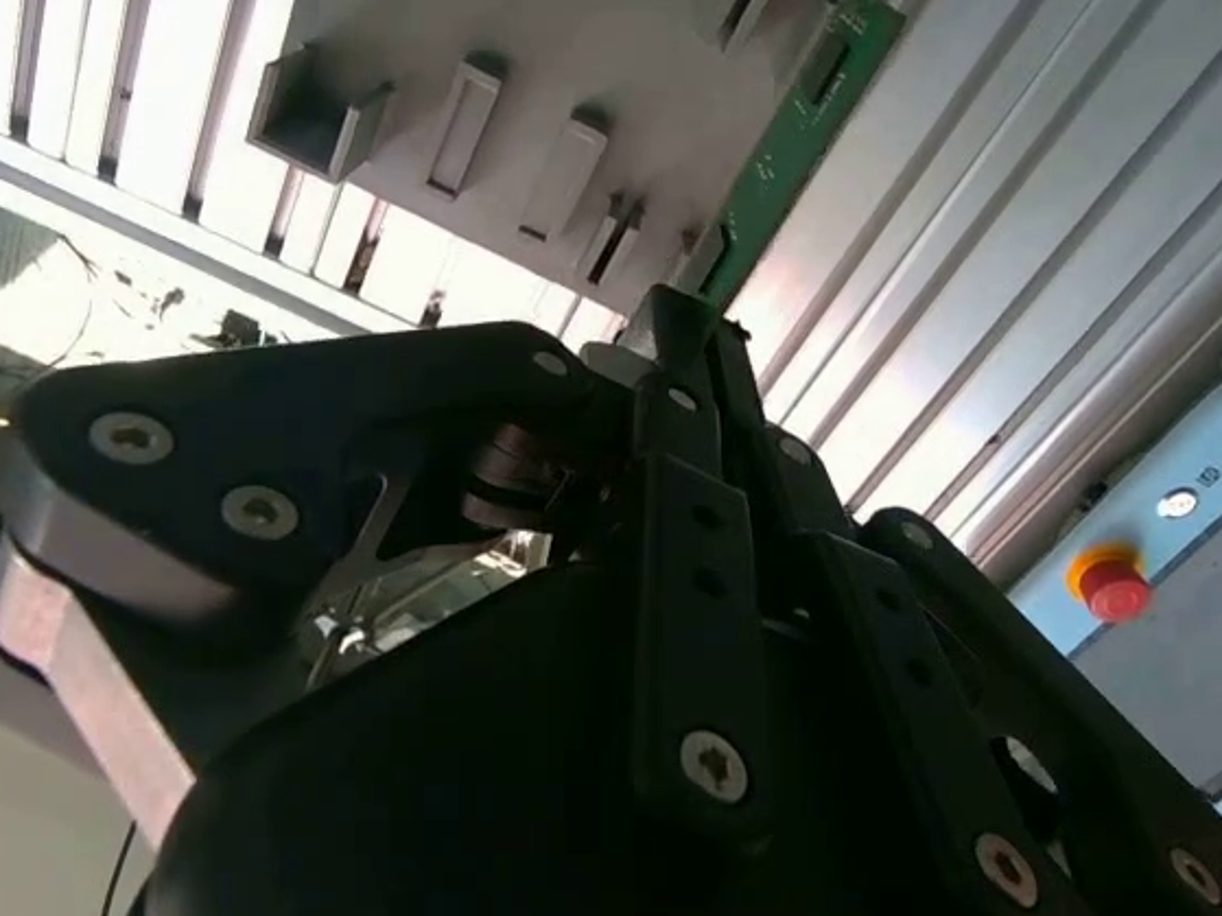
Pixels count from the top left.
Ignore everything else; how wide is the red button at pixel [1111, 586]? approx. 0.028 meters
whats closer to the camera the red button at pixel [1111, 586] or the green strip at pixel [860, 33] the green strip
